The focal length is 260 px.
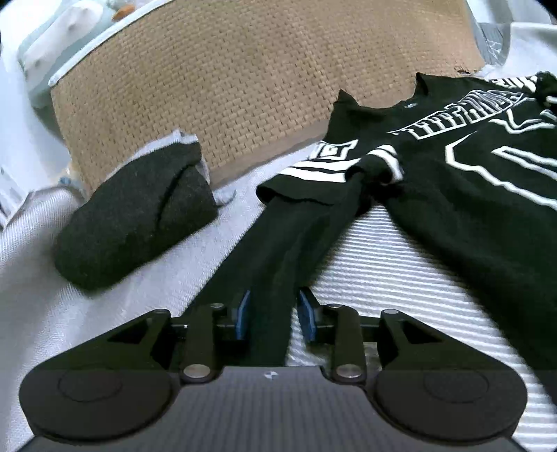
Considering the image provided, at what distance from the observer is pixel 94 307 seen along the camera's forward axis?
0.268 metres

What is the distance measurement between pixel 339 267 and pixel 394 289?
42 millimetres

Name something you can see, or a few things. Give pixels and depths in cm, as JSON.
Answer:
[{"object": "white woven bedcover", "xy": [383, 278], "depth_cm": 13.9}, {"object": "tan headboard", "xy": [244, 87], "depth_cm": 39.4}, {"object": "folded dark garment", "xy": [136, 219], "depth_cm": 26.9}, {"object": "black jersey", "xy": [470, 195], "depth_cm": 15.1}]

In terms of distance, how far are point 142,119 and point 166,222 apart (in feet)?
0.809

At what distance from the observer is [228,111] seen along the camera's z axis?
40.3 centimetres

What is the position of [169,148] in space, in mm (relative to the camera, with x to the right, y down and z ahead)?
(-143, -113, 320)

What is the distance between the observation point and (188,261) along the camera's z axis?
0.257 m

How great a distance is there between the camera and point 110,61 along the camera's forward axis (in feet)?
1.111

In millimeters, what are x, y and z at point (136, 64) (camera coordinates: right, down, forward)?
(-250, -305, 352)

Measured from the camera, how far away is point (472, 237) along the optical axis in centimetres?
12.3

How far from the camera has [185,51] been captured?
360 mm

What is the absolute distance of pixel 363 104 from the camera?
1.358 feet

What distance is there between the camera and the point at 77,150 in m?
0.381

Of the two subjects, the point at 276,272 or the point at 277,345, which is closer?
the point at 277,345

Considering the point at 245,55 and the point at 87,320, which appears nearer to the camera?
the point at 87,320

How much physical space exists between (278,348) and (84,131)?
0.508 metres

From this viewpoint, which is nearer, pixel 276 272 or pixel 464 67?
pixel 276 272

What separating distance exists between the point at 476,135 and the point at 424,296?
22.0cm
